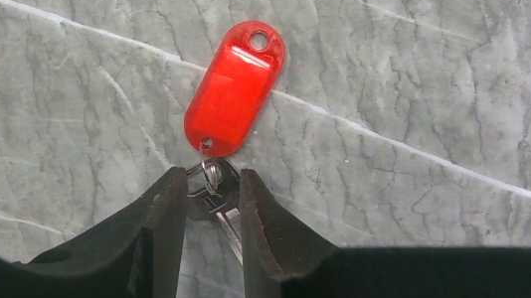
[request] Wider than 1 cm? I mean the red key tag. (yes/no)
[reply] Yes.
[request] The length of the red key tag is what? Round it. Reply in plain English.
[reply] Taking its longest dimension, the red key tag measures about 5 cm.
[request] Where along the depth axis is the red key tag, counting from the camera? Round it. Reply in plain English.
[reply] Measured from the camera, the red key tag is 14 cm away.
